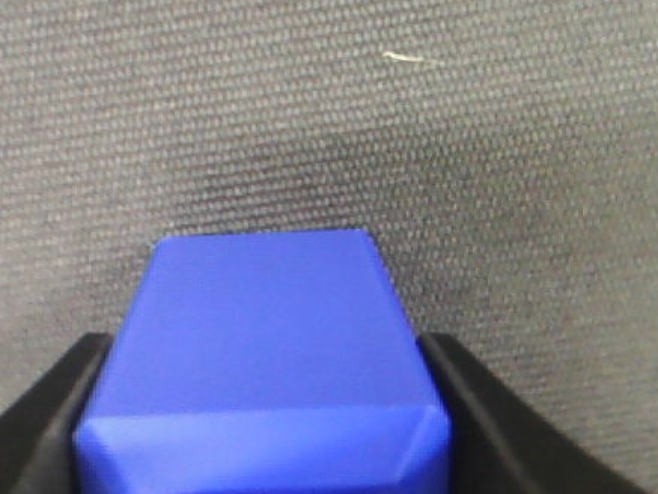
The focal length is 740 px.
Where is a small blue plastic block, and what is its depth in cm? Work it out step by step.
Pixel: (264, 431)
Endpoints: (85, 411), (443, 411)
Size in the image = 443 - 85 = 358 px
Real size: about 4.1 cm
Distance from the camera = focal length * real size / size in the image = 740 * 4.1 / 358 = 8.5 cm
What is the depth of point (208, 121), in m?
0.160
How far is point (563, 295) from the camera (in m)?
0.170
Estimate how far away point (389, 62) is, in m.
0.157
